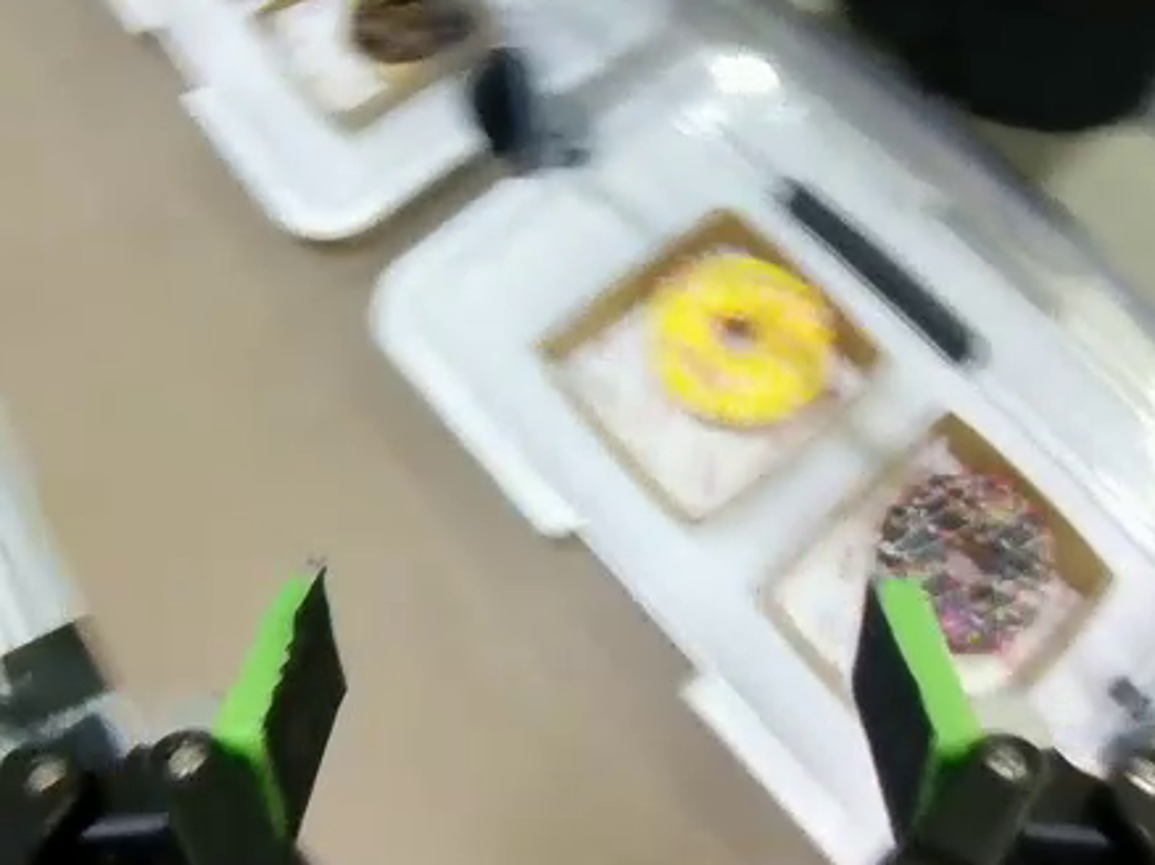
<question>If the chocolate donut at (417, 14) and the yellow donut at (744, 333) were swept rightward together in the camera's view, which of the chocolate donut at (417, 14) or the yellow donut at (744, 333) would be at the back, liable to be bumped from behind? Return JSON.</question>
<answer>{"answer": "the chocolate donut"}</answer>
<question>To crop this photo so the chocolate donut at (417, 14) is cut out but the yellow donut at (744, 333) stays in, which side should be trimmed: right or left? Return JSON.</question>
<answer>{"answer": "left"}</answer>
